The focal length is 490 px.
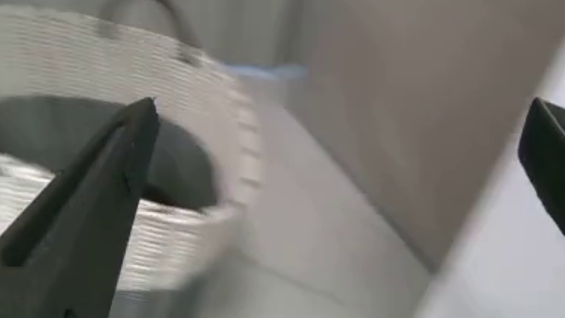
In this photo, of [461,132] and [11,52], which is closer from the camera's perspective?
[11,52]

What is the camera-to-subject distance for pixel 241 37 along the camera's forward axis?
62.65 inches

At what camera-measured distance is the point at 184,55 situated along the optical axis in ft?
2.42

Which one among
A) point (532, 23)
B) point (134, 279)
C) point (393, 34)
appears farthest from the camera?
point (393, 34)

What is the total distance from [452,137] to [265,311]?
54.0 cm

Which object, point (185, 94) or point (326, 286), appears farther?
point (326, 286)

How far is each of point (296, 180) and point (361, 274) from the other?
30.1cm

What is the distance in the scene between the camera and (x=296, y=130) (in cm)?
142.6

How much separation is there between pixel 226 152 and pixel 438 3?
654 mm

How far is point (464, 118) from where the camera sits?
1.04m

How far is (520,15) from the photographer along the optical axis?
91.7cm

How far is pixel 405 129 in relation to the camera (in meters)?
1.18

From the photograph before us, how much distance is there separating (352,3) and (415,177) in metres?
0.50

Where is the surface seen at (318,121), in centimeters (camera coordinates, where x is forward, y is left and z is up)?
(144.7, -10.8, 11.2)

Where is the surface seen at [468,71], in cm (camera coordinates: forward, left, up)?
(102.2, -39.9, 18.7)

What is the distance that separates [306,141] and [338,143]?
0.09 metres

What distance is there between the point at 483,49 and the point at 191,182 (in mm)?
650

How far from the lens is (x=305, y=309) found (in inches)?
38.60

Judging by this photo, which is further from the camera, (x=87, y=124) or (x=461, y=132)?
(x=461, y=132)

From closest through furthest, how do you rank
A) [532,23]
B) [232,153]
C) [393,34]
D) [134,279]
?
[134,279]
[232,153]
[532,23]
[393,34]

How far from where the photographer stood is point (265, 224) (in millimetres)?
1125

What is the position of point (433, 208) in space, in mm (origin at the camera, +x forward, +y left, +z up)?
(1123, -349, -112)

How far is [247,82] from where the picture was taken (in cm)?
158.3
